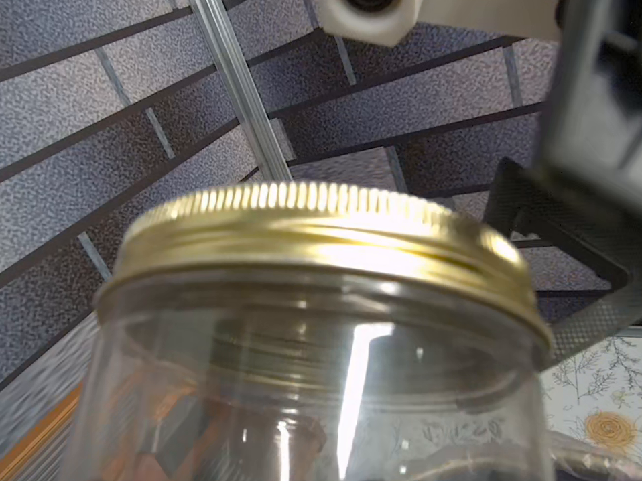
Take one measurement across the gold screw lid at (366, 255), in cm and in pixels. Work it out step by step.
True span ≈ 5.9 cm
Edge pixels: (126, 232), (528, 272)
Span in pixels = √((528 − 126)² + (272 − 232)²) = 404 px
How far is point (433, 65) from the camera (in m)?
0.585
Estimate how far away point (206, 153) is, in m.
0.702
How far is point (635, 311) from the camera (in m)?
0.130
